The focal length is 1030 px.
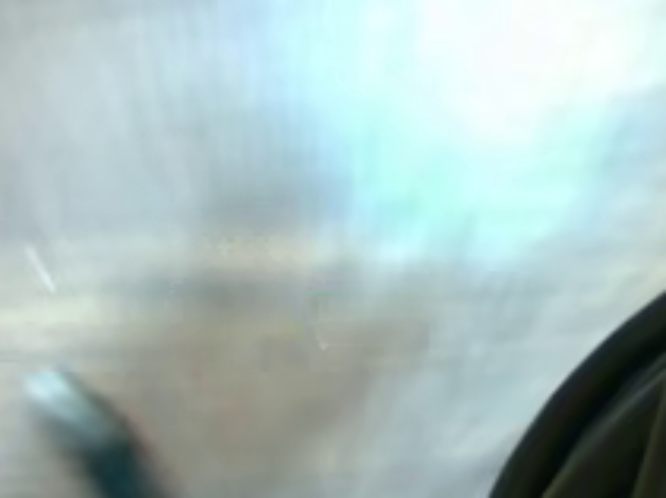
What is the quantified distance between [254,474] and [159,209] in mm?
64

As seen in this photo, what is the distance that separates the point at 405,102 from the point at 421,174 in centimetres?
1.7

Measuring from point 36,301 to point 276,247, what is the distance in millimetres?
53

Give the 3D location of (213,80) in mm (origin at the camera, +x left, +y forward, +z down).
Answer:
(25, 245, -38)

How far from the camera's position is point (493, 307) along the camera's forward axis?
0.246 metres

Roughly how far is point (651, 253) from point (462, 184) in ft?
0.165

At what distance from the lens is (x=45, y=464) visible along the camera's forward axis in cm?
24.2

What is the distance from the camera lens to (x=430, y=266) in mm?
245

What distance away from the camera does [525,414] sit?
0.804 ft

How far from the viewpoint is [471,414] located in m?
0.245

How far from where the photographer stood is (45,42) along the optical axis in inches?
9.63

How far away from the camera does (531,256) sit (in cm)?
24.6

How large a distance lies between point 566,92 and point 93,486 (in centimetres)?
14.3

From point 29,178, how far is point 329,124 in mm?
66

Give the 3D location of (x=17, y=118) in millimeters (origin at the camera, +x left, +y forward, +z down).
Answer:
(67, 244, -28)

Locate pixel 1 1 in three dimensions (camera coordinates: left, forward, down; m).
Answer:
(0.070, 0.245, -0.053)

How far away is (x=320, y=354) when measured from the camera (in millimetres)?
244

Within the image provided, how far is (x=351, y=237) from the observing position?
0.805 feet
